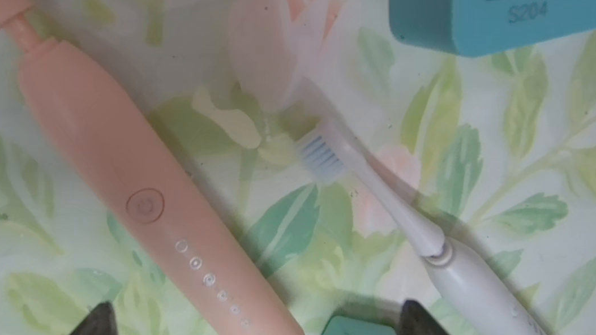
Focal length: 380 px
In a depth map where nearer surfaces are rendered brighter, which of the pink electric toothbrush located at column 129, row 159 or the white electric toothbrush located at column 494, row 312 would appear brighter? The pink electric toothbrush.
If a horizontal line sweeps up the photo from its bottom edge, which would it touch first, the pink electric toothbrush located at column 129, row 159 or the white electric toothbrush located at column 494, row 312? The white electric toothbrush.
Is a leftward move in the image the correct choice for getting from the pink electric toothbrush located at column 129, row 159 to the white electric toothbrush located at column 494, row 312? No.
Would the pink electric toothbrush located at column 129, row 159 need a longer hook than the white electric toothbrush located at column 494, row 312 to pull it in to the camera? No.
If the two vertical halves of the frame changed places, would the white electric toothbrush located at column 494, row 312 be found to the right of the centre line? No.
